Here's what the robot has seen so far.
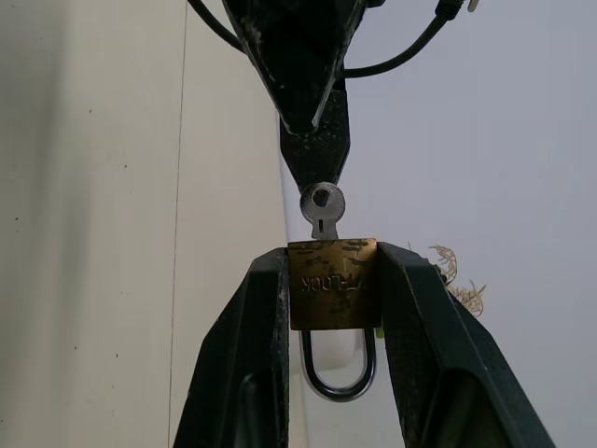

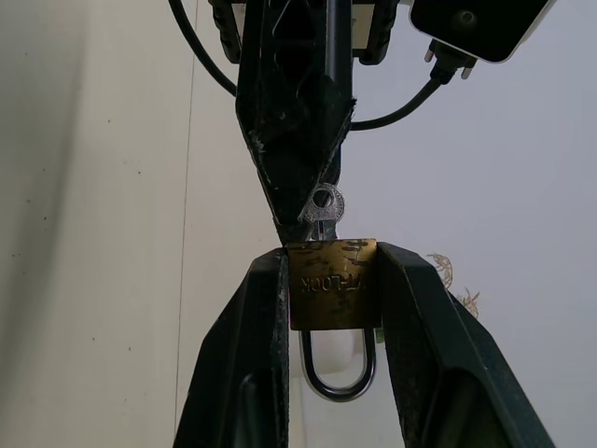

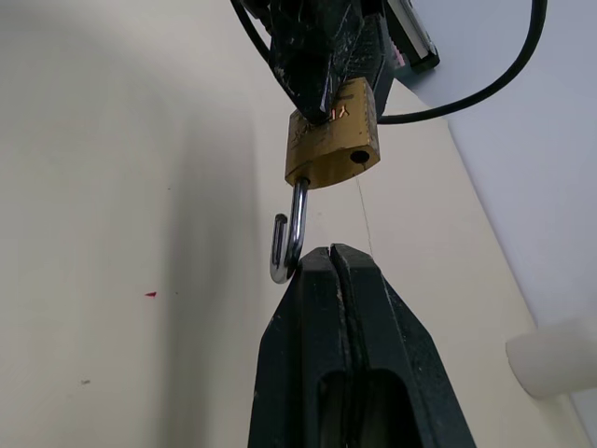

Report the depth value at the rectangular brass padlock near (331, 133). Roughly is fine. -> 10 centimeters
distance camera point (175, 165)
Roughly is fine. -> 28 centimeters
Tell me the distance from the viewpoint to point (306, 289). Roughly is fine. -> 7 centimeters
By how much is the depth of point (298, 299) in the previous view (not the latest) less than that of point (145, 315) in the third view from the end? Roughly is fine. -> 18 centimeters
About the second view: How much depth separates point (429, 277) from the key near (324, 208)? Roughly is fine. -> 3 centimeters
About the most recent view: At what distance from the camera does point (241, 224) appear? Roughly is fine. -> 29 centimeters
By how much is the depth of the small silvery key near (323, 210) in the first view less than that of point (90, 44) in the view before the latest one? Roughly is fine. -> 16 centimeters
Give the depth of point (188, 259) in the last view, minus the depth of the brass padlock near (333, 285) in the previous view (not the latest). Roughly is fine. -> 16 centimeters
